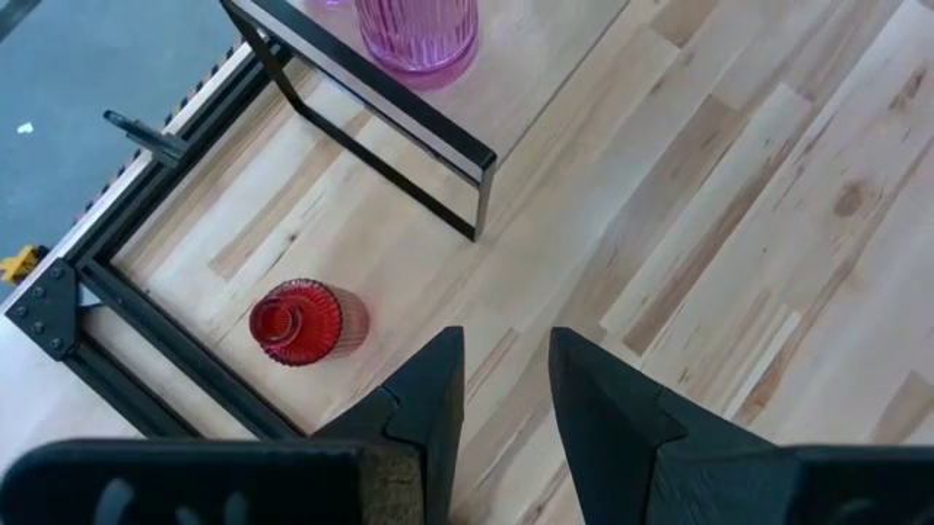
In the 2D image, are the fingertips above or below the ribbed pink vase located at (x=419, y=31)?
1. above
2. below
2. below
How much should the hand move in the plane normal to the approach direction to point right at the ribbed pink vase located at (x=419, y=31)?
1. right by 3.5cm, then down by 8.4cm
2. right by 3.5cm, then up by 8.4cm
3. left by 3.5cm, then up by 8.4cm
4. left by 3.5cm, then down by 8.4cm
3. left by 3.5cm, then up by 8.4cm
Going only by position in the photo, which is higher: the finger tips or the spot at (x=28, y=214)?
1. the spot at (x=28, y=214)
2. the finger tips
1. the spot at (x=28, y=214)
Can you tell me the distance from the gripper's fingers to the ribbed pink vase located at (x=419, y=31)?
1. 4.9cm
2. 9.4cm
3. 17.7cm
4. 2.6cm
3. 17.7cm
